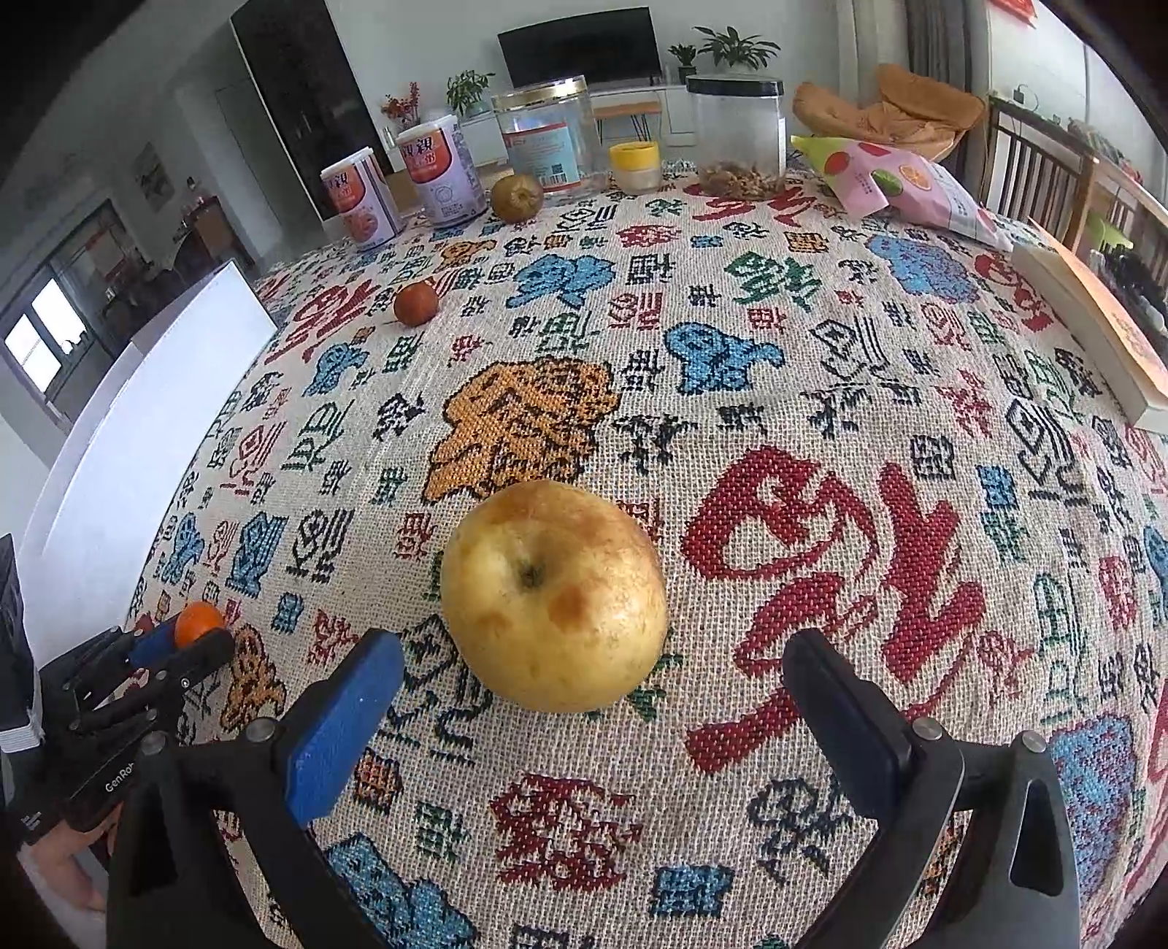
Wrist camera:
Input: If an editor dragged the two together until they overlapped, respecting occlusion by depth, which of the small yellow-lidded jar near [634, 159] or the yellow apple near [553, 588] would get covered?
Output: The small yellow-lidded jar.
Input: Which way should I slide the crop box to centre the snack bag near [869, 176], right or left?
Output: Right.
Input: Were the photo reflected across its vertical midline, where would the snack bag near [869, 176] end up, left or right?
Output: Left.
